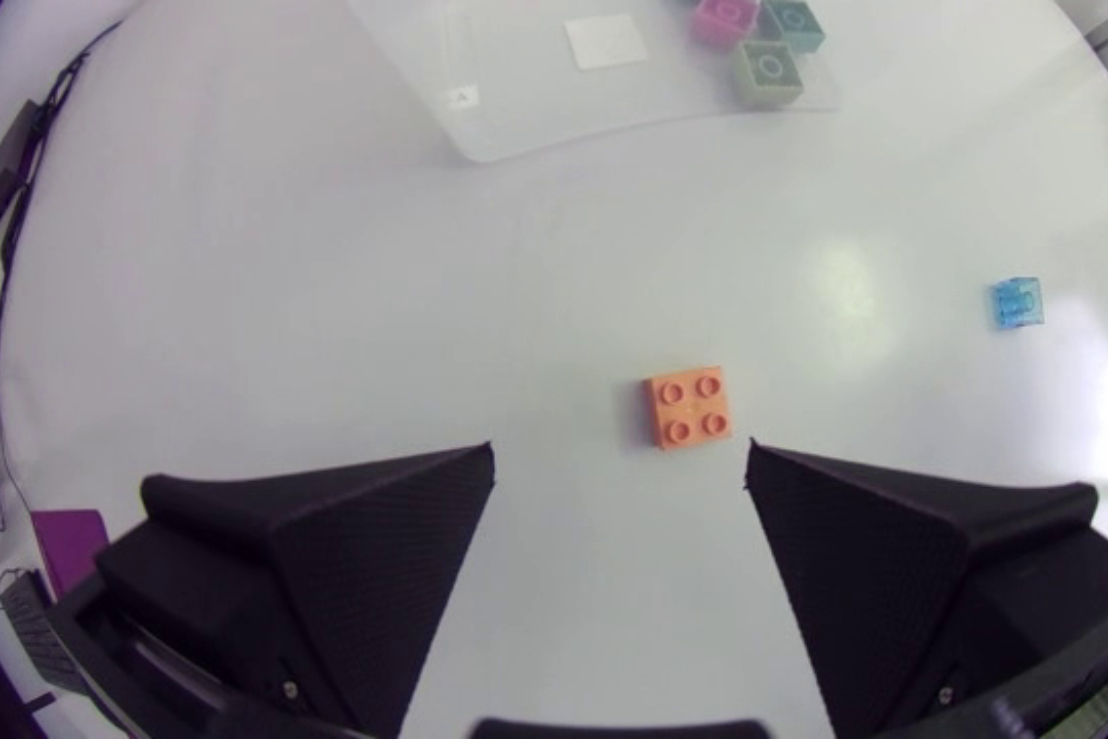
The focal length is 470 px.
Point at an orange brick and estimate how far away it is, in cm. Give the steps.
Location: (688, 407)
Opposite edges: (649, 415), (727, 400)
Apparent span = sqrt((727 - 649)**2 + (415 - 400)**2) = 79 px
Actual span ~ 3.5 cm
Distance from the camera = focal length * actual span / apparent span = 470 * 3.5 / 79 = 20.8 cm
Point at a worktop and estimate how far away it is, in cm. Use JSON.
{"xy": [290, 267], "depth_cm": 20.0}
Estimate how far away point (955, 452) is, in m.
0.22
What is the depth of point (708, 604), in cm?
20.1
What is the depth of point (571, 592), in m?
0.20
